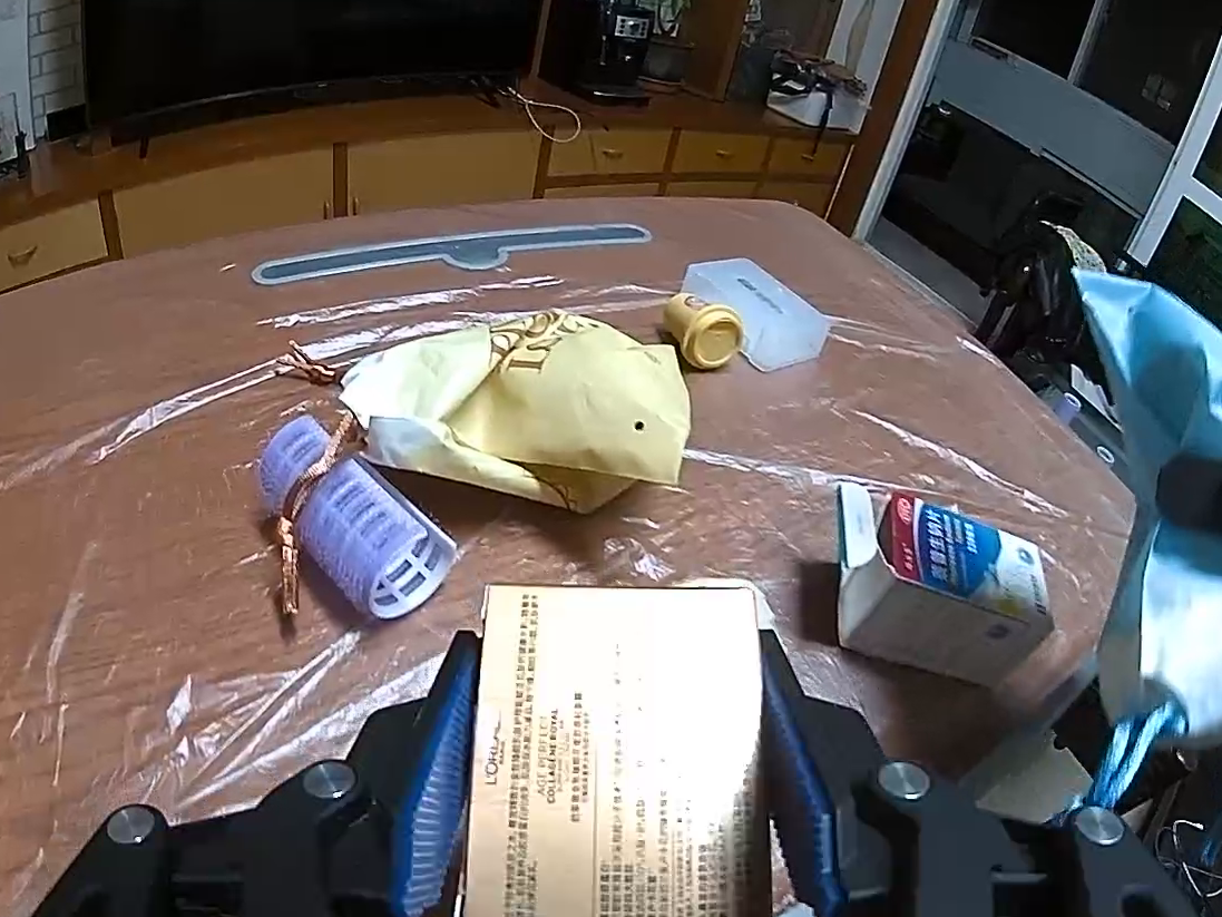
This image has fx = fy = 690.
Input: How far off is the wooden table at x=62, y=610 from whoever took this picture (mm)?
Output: 186 mm.
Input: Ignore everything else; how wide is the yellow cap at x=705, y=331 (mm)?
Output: 43 mm.
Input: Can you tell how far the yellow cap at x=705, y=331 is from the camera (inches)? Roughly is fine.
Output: 13 in.
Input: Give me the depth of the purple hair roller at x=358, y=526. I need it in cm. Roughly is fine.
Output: 20 cm.
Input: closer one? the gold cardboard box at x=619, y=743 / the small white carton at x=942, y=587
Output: The gold cardboard box.
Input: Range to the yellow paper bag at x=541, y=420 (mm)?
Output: 237 mm.
